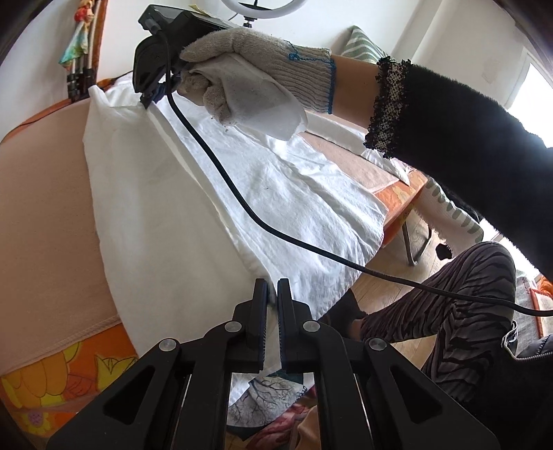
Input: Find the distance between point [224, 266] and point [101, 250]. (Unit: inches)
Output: In the real scene, point [224, 266] and point [101, 250] are separated by 4.0in, point to point.
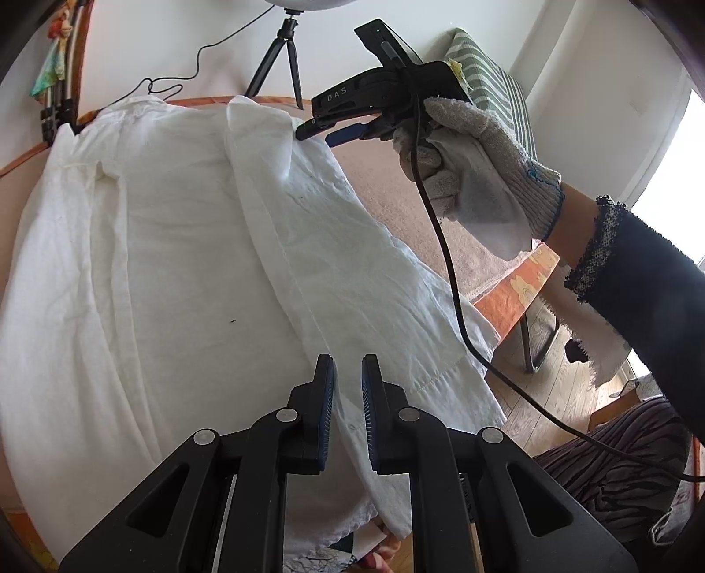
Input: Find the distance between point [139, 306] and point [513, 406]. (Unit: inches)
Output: In the real scene, point [139, 306] and point [513, 406] are separated by 32.9in, point to point.
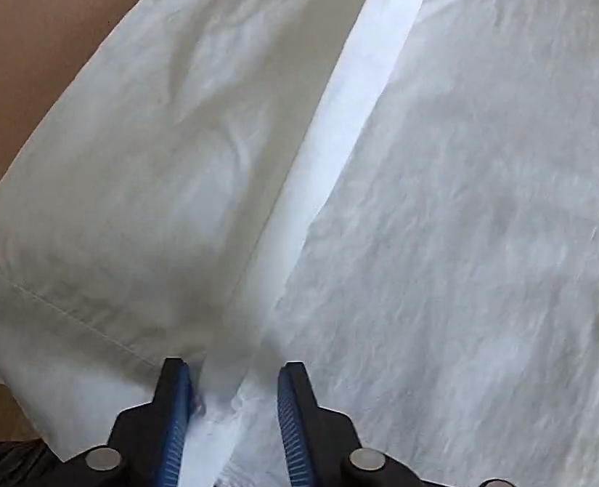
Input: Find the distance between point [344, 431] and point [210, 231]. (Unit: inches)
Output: In the real scene, point [344, 431] and point [210, 231] are separated by 3.1in, point to point.
